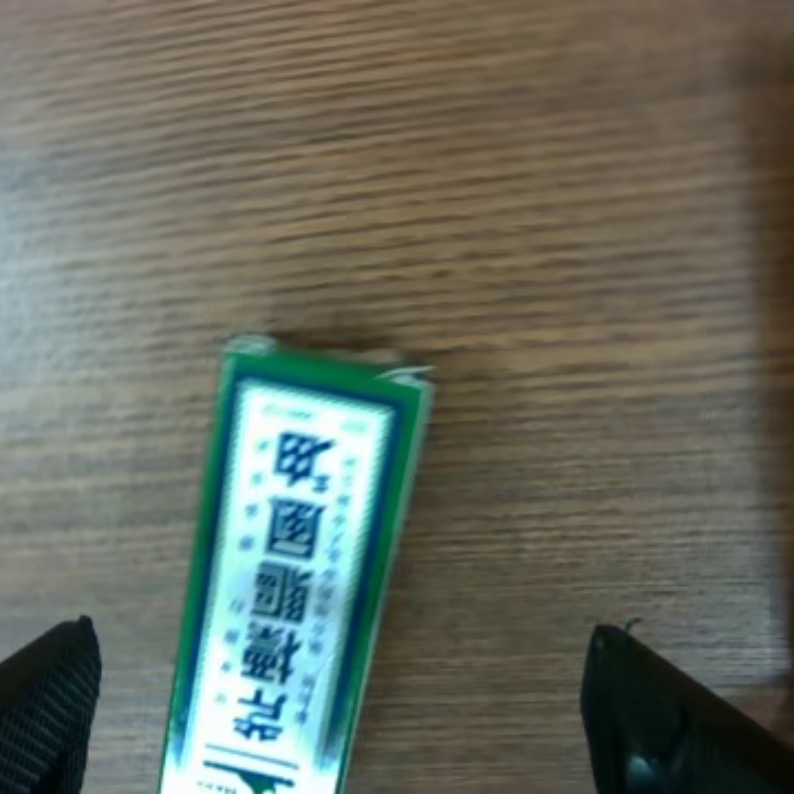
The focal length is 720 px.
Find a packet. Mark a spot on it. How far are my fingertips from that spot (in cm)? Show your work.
Where the fingertips would meet: at (337, 658), depth ≈ 9.5 cm
Packet: at (318, 428), depth ≈ 10.6 cm
Ahead = object depth − fingertip depth = 10.6 − 9.5 = 1.1 cm
Right of the fingertips ≈ -0.3 cm
Down from the fingertips ≈ -3.0 cm
Straight-line distance = √(ahead² + right² + down²) = √(1.1² + (-0.3)² + (-3.0)²) = 3.2 cm
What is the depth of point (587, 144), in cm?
12.6
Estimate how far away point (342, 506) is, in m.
0.107
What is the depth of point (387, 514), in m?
0.108
